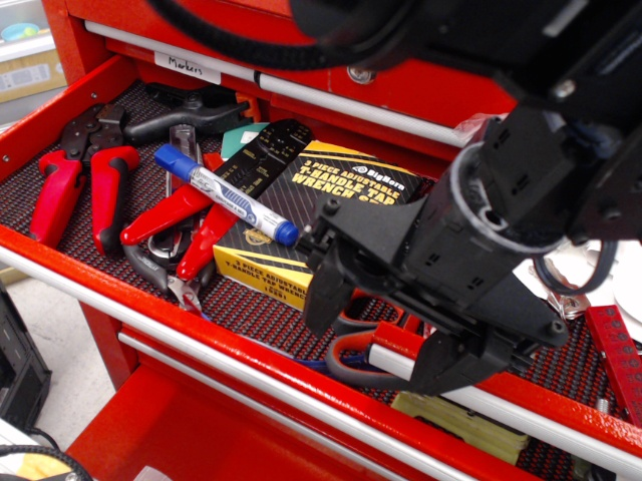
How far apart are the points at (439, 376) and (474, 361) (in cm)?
2.5
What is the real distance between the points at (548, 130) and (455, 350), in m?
0.119
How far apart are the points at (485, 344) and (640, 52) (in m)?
0.136
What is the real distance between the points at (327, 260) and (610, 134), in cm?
10.4
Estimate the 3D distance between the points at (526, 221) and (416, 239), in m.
0.051
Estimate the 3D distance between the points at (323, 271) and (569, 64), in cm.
12.4
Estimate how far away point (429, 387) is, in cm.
25.5
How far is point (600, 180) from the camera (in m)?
0.143
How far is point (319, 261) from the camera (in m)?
0.234
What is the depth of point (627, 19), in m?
0.107
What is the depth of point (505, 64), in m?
0.121
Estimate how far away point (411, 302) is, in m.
0.232
